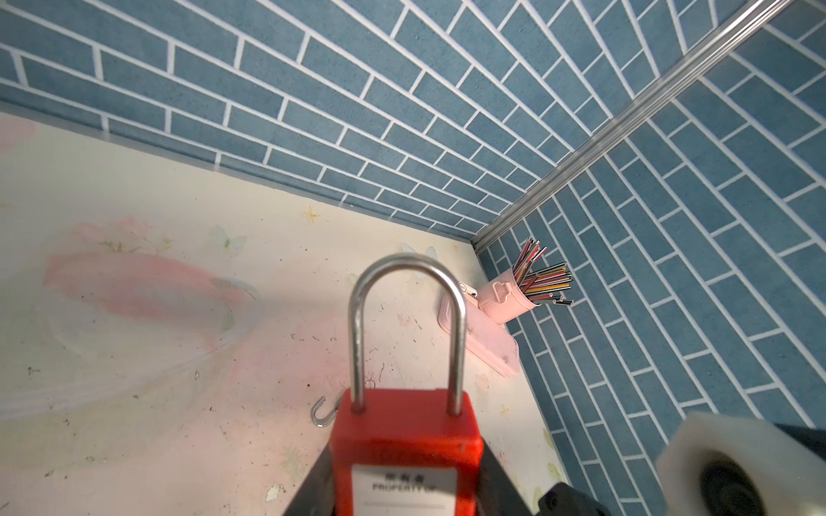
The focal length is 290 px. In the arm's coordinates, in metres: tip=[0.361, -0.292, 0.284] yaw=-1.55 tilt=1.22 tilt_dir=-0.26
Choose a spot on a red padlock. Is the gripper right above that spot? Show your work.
Red padlock: pixel (405, 446)
Going straight down, the gripper lands at: (399, 450)
Error right in the picture ≈ -0.012 m, ignoring height (the point only appears right of the landing spot because of the viewpoint)
Error up in the picture ≈ -0.003 m
Picture right, in the arm's axes = (cos(yaw), sin(yaw)) = (cos(-1.55), sin(-1.55)) = (0.021, -1.000)
Picture up, in the arm's axes = (-sin(yaw), cos(yaw)) = (1.000, 0.021)
Move = error right × picture right + error up × picture up = -0.012 × (0.021, -1.000) + (-0.003) × (1.000, 0.021) = (-0.003, 0.012) m
Goal = tip + move = (0.361, -0.292) + (-0.003, 0.012) = (0.358, -0.280) m
Length of the move = √((-0.003)² + 0.012²) = 0.012 m
Lined up (within 0.02 m)? 0.012 < 0.02, so yes
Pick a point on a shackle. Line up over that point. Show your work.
Shackle: pixel (374, 271)
Going straight down, the gripper lands at: (399, 450)
Error right in the picture ≈ -0.031 m
Error up in the picture ≈ 0.035 m
Picture right, in the arm's axes = (cos(yaw), sin(yaw)) = (cos(-1.55), sin(-1.55)) = (0.021, -1.000)
Picture up, in the arm's axes = (-sin(yaw), cos(yaw)) = (1.000, 0.021)
Move = error right × picture right + error up × picture up = -0.031 × (0.021, -1.000) + 0.035 × (1.000, 0.021) = (0.034, 0.032) m
Goal = tip + move = (0.361, -0.292) + (0.034, 0.032) = (0.395, -0.260) m
Length of the move = √(0.034² + 0.032²) = 0.047 m
Lined up before the move (within 0.02 m)? 0.047 ≥ 0.02, so no
